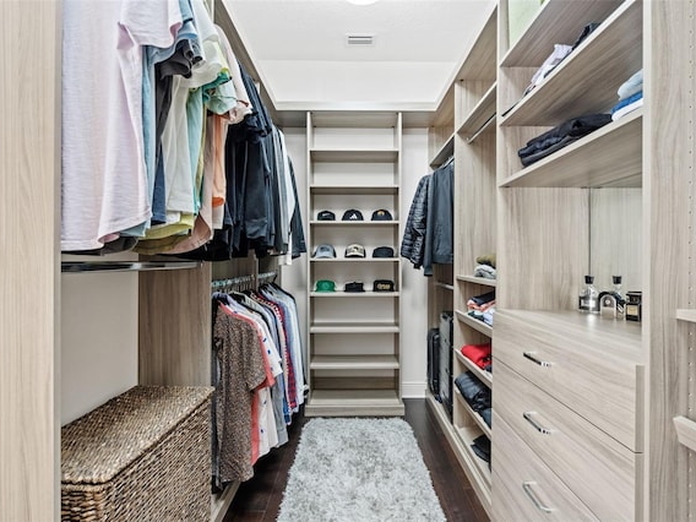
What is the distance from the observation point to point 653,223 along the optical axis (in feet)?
2.78

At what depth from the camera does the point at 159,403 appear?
4.70ft

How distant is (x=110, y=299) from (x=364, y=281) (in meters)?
2.12

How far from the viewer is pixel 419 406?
3.13m

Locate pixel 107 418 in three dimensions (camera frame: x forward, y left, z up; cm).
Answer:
(130, 75, -49)

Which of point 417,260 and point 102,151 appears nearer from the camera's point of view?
point 102,151

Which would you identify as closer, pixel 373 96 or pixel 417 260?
pixel 417 260

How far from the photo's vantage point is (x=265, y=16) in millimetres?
2849

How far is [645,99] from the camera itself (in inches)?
33.6

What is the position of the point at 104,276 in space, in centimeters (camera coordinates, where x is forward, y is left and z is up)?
(145, 85, -5)

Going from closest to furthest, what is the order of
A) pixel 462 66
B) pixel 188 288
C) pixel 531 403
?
pixel 531 403 → pixel 188 288 → pixel 462 66

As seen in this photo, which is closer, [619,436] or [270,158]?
[619,436]

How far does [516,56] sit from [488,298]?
1.15 m

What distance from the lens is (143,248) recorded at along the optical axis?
3.92 ft

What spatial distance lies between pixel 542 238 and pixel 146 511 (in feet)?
5.42

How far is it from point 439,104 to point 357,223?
1023 millimetres

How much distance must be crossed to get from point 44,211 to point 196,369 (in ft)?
3.20

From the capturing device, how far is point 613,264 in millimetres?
1617

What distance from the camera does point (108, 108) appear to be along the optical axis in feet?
2.75

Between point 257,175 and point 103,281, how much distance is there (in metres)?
0.66

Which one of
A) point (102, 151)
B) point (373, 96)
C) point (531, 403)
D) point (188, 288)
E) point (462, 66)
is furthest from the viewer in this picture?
point (373, 96)

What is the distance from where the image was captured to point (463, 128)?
7.80 ft

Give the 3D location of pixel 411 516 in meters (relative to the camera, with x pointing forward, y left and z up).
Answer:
(1.74, -0.27, -1.09)
